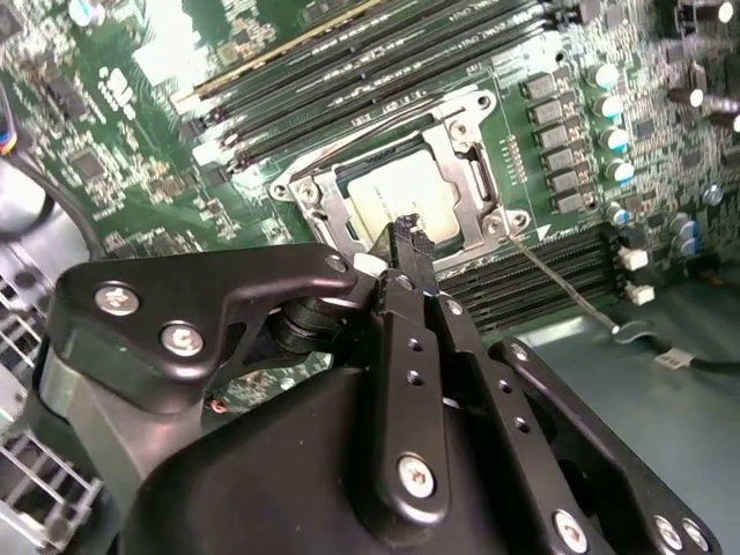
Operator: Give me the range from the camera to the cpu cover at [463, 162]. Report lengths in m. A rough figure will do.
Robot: 0.19 m
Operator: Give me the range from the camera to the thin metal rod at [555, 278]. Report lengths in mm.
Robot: 222 mm
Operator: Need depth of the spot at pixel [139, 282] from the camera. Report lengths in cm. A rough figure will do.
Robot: 8 cm
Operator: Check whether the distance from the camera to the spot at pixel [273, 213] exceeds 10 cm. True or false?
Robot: true
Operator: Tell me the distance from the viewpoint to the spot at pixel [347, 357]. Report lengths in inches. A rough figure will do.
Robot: 5 in
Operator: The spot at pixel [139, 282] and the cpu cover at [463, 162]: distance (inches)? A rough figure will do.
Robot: 6 in
